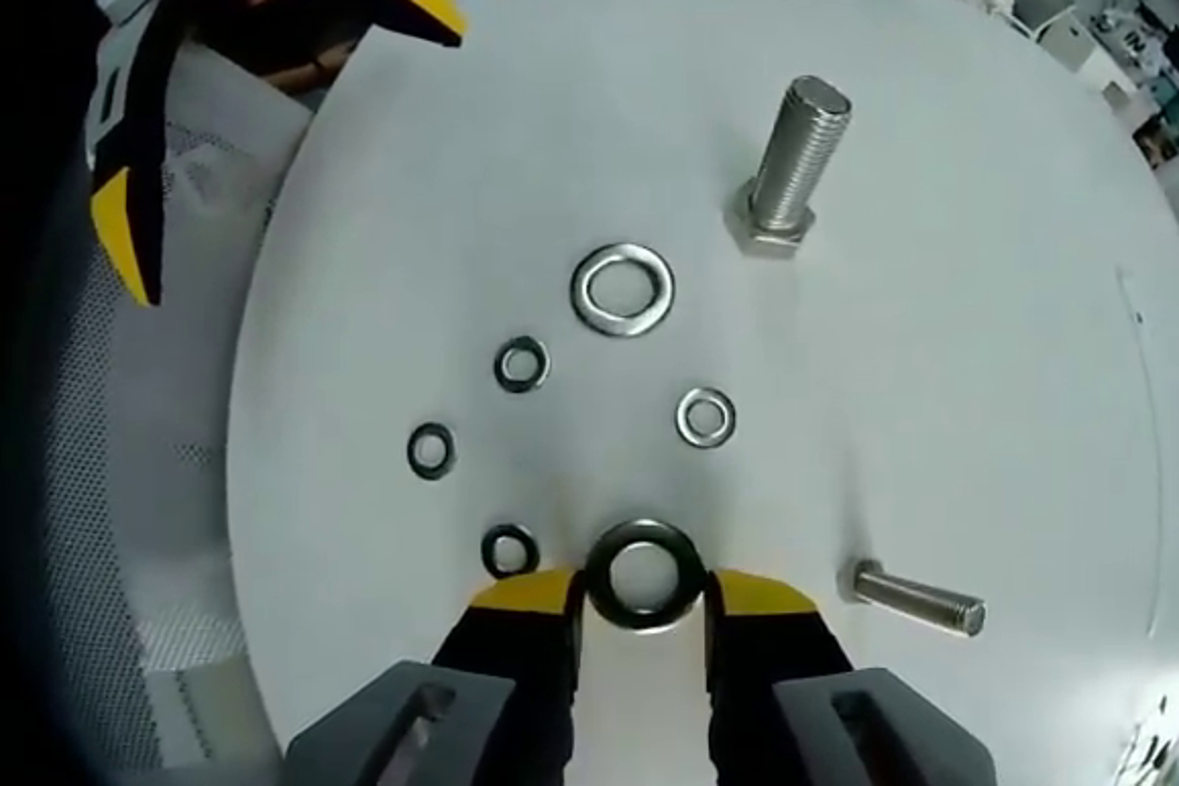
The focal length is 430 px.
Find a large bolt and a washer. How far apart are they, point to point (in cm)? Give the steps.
Large bolt: at (770, 216), depth: about 13.0 cm
Washer: at (603, 322), depth: about 13.9 cm
Difference across the image: about 6.6 cm
Depth difference = 13.9 - 13.0 = 0.9 cm
Distance = sqrt(difference across the image^2 + depth difference^2) = sqrt(6.6^2 + 0.9^2) = 6.7 cm
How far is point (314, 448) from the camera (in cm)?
13.2
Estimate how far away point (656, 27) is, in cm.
18.6
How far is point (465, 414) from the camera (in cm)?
13.4
